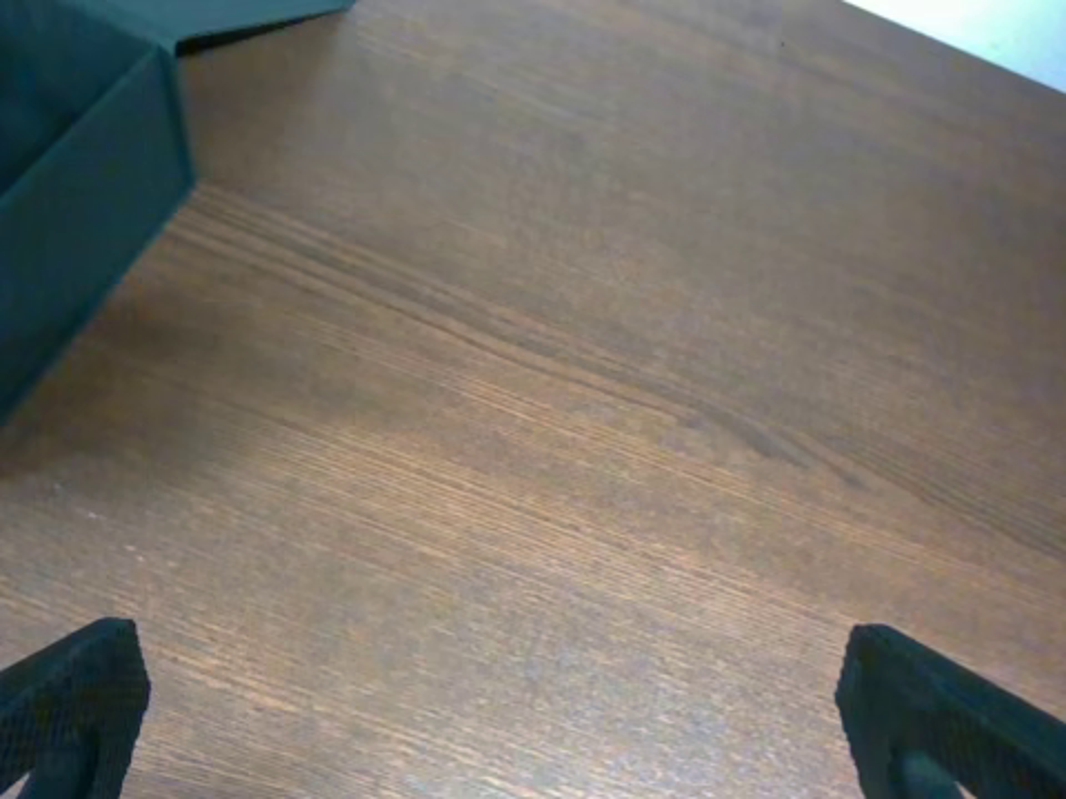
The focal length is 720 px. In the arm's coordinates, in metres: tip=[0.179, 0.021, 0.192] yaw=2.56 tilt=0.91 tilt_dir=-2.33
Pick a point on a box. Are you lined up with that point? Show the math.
Box: at (69, 178)
Going straight down, the gripper lands at: (370, 722)
Error right in the picture ~ -0.133 m
Error up in the picture ~ 0.179 m
Picture right, in the arm's axes = (cos(yaw), sin(yaw)) = (cos(2.56), sin(2.56)) = (-0.836, 0.549)
Picture up, in the arm's axes = (-sin(yaw), cos(yaw)) = (-0.549, -0.836)
Move = error right * picture right + error up * picture up = -0.133 * (-0.836, 0.549) + 0.179 * (-0.549, -0.836) = (0.013, -0.223) m
New position = tip + move = (0.179, 0.021) + (0.013, -0.223) = (0.192, -0.202) m
Length of the move = sqrt(0.013**2 + (-0.223)**2) = 0.223 m
Lined up (within 0.02 m)? 0.223 >= 0.02, so no
